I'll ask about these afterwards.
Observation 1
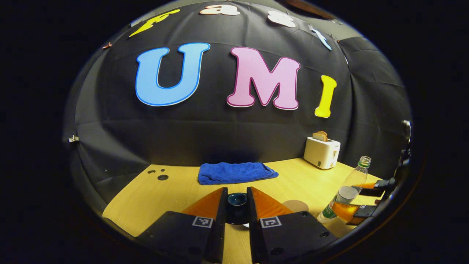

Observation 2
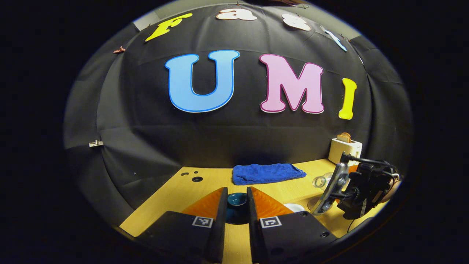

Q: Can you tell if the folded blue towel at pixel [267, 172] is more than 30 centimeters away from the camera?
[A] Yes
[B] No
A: A
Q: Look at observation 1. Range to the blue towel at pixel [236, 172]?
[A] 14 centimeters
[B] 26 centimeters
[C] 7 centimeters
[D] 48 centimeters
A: D
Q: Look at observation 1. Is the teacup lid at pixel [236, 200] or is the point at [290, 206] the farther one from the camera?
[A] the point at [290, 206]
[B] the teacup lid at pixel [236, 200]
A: A
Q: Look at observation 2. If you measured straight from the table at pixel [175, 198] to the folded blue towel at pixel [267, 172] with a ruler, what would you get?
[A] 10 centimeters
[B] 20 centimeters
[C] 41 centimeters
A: C
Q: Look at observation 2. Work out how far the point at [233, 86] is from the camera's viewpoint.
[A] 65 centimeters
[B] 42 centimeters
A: B
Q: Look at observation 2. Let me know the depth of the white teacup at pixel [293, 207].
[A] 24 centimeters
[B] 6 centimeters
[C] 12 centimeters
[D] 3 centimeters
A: A
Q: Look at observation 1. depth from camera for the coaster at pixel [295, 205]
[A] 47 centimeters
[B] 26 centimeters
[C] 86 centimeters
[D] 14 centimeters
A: B
